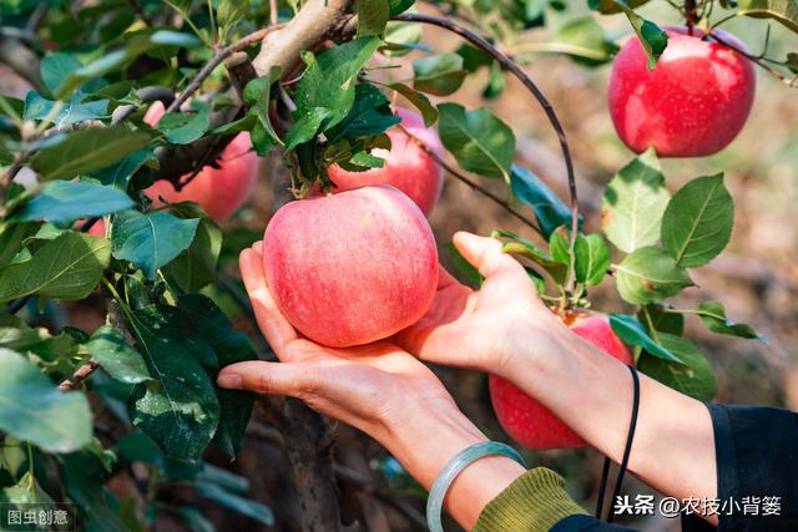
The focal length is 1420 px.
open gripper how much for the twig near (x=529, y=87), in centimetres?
Around 0.4 cm.
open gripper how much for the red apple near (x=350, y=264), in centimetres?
Around 8.5 cm.
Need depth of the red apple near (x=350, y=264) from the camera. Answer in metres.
Around 0.696 m.
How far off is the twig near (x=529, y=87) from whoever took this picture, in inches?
Around 30.7 in.
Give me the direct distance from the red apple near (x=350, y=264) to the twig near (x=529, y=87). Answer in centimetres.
Around 15.9 cm.
